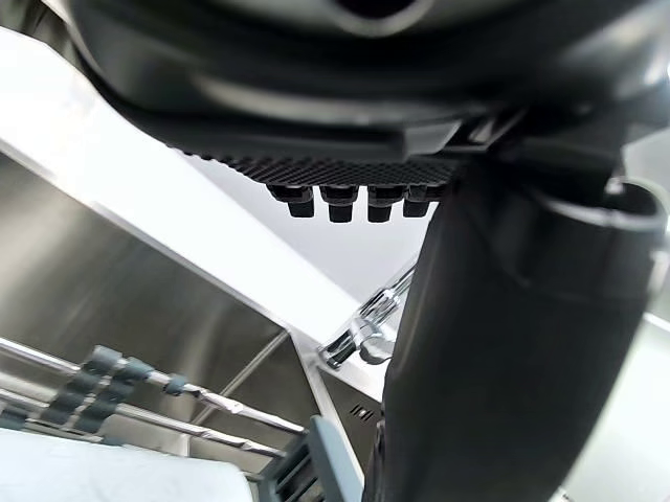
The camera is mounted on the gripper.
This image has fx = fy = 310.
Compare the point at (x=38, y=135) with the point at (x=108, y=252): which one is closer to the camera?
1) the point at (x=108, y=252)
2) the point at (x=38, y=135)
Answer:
1
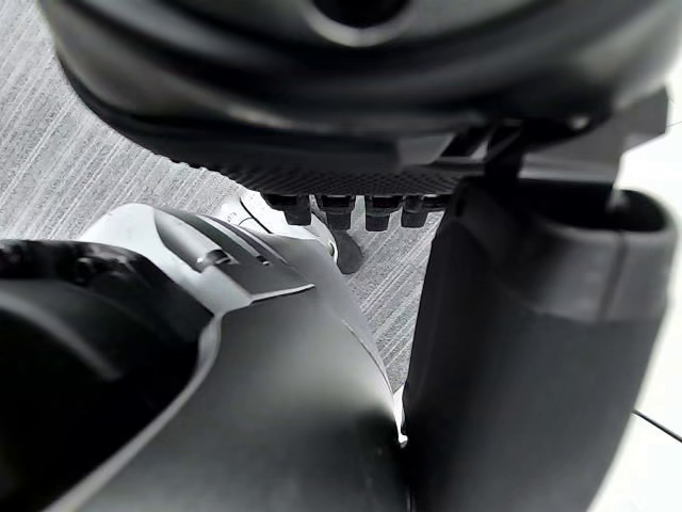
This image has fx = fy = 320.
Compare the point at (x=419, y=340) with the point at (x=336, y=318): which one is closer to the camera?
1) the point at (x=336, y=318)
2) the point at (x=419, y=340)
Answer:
2
